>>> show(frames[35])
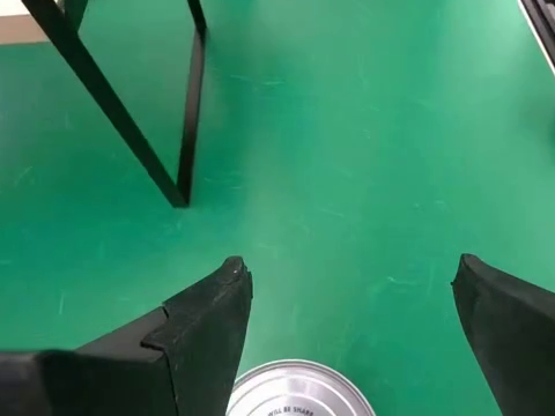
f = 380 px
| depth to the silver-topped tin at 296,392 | 6.7 inches. |
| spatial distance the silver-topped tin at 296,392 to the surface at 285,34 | 12.5 inches. |
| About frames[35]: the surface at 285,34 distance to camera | 14.3 inches. |
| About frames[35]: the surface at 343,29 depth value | 14.1 inches. |
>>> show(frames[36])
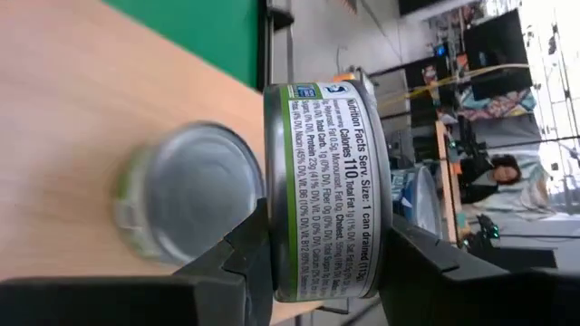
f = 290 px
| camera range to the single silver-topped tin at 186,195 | 5.7 inches. |
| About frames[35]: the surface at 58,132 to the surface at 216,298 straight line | 12.2 inches. |
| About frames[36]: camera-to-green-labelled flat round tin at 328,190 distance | 3.3 inches. |
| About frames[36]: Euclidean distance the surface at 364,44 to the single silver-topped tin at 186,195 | 156.1 inches. |
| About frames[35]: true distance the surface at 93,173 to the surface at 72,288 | 3.6 inches. |
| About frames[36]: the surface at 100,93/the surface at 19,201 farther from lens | The surface at 100,93. |
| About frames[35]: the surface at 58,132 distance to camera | 12.9 inches. |
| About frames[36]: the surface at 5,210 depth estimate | 4.5 inches. |
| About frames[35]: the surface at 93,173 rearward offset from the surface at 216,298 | 8.8 inches. |
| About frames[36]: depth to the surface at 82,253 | 5.2 inches. |
